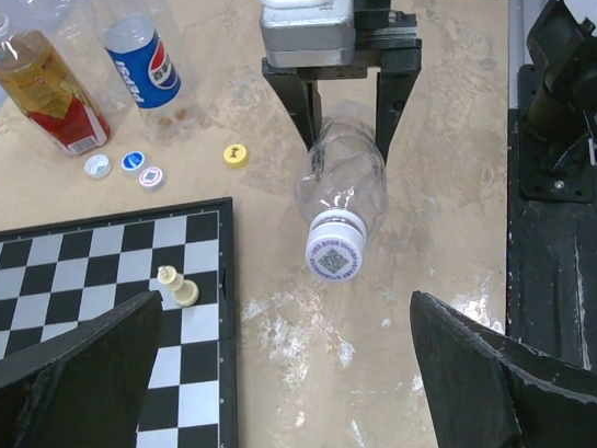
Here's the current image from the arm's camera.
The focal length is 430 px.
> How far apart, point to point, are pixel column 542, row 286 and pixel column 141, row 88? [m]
0.460 m
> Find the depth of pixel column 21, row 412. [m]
0.075 m
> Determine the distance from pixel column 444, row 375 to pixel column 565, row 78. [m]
0.372 m
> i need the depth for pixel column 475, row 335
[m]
0.100 m
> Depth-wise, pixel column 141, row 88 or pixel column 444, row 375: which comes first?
pixel column 444, row 375
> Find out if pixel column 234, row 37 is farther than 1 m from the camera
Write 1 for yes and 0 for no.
0
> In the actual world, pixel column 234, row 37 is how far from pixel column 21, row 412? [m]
0.653 m
